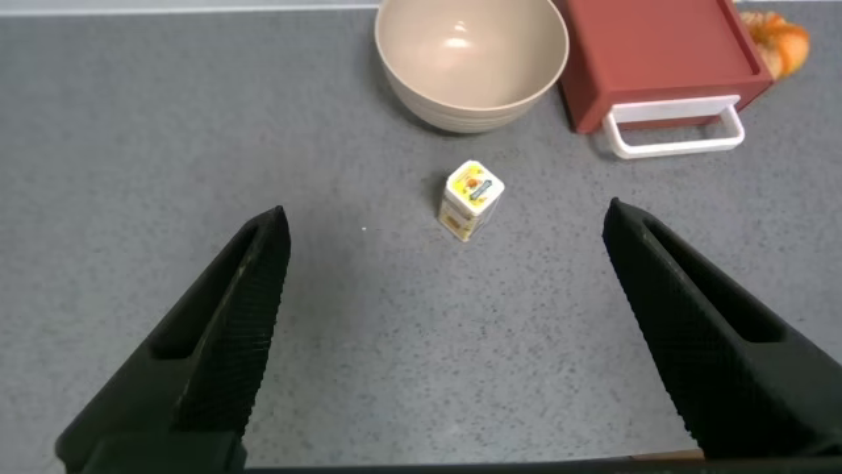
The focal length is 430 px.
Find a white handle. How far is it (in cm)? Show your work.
Pixel: (705, 105)
Edges: (671, 100), (675, 154)
Span in the image = √((675 - 671)² + (154 - 100)²) = 54 px
True span ≈ 6.1 cm
Depth = focal length × true span / span in the image = 430 × 6.1 / 54 = 48.6 cm
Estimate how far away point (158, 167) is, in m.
0.469
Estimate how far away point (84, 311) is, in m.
0.408
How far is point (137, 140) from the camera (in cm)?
48.1
